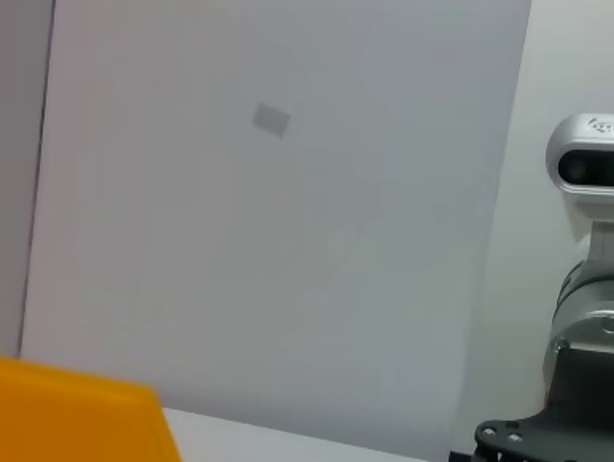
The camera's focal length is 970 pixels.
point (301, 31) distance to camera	82.9cm.
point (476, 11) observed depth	80.3cm.
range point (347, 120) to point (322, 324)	17.8cm.
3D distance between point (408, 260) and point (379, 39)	18.7cm.
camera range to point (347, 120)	82.8cm.
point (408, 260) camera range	83.1cm.
